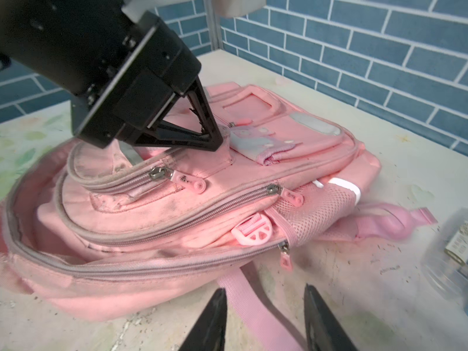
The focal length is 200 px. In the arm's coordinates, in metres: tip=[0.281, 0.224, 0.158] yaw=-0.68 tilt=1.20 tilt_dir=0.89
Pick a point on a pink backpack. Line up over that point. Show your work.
Pink backpack: at (106, 234)
Where the gripper would land: (259, 337)
Gap right in the image ≈ -0.120 m
Gap up in the image ≈ 0.051 m
Image right, in the arm's axes = (cos(yaw), sin(yaw)) = (cos(-0.68), sin(-0.68)) = (0.778, -0.629)
Image up, in the arm's axes = (-sin(yaw), cos(yaw)) = (0.629, 0.778)
Move = gap right × image right + gap up × image up = -0.120 × (0.778, -0.629) + 0.051 × (0.629, 0.778) = (-0.061, 0.115) m
Goal = tip + move = (0.281, 0.224) + (-0.061, 0.115) = (0.220, 0.339) m
Length of the move = √((-0.061)² + 0.115²) = 0.130 m
Lined up before the move (within 0.02 m)? 0.130 ≥ 0.02, so no
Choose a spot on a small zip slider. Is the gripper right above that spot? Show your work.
Small zip slider: at (190, 182)
Where the gripper would land: (259, 337)
Gap right in the image ≈ -0.060 m
Gap up in the image ≈ 0.092 m
Image right, in the arm's axes = (cos(yaw), sin(yaw)) = (cos(-0.68), sin(-0.68)) = (0.778, -0.629)
Image up, in the arm's axes = (-sin(yaw), cos(yaw)) = (0.629, 0.778)
Move = gap right × image right + gap up × image up = -0.060 × (0.778, -0.629) + 0.092 × (0.629, 0.778) = (0.011, 0.109) m
Goal = tip + move = (0.281, 0.224) + (0.011, 0.109) = (0.292, 0.333) m
Length of the move = √(0.011² + 0.109²) = 0.110 m
Lined up (within 0.02 m)? 0.110 ≥ 0.02, so no
